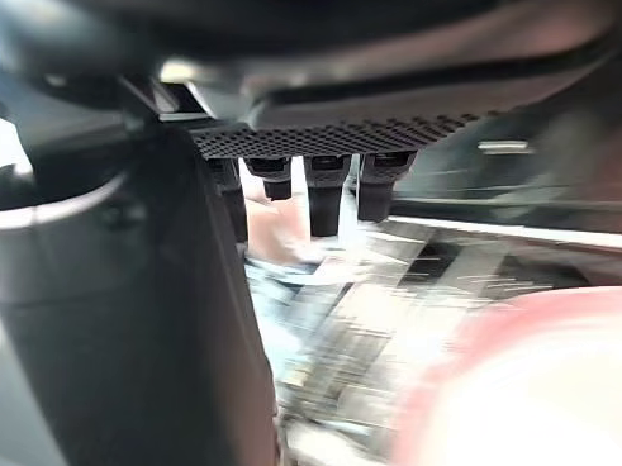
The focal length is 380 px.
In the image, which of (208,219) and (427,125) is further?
(427,125)

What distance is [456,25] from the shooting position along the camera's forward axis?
4.7cm

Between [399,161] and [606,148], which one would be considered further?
[606,148]

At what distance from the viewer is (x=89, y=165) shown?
5.1 cm

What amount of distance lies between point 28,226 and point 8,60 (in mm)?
22

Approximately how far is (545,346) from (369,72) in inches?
8.86

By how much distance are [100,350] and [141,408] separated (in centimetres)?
1.1

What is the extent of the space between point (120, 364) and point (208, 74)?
0.040 metres

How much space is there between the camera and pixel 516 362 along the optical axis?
0.228 meters

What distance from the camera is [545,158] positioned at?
7.23 inches

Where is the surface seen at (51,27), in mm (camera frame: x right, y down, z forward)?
(-30, -24, 45)

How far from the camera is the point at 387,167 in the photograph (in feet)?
0.376

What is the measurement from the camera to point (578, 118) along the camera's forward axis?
0.536 feet

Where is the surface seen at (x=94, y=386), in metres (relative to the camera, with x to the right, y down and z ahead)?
(-0.030, 0.021, 0.050)

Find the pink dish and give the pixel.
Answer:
(551, 433)

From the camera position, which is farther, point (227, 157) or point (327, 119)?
point (227, 157)

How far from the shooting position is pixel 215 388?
5.8 cm

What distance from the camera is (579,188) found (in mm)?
179
